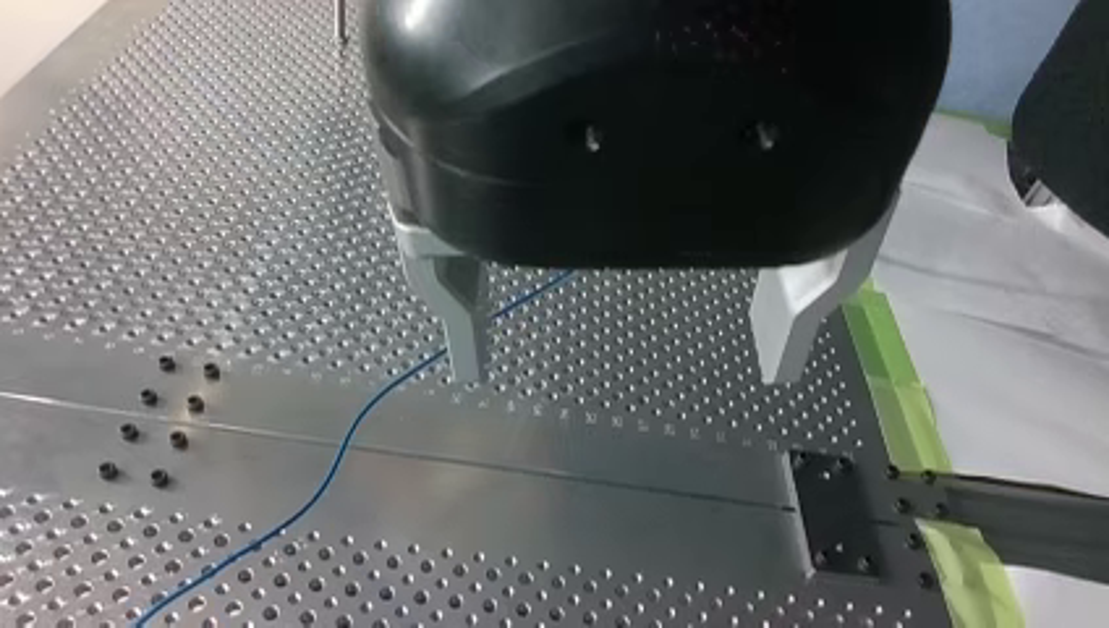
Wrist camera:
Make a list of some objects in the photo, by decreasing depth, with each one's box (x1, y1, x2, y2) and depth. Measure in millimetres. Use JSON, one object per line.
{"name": "black metal bracket", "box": [785, 450, 884, 581], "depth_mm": 546}
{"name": "green tape", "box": [842, 283, 1025, 628], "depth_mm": 535}

